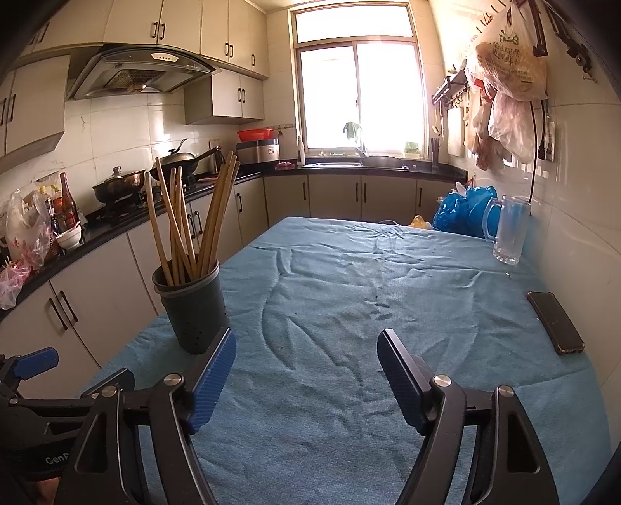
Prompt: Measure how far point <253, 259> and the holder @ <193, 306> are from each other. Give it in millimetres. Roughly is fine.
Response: 256 mm.

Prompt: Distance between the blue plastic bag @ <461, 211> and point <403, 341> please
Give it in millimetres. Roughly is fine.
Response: 680 mm.

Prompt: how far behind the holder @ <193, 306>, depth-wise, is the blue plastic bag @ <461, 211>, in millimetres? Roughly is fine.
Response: 473 mm.

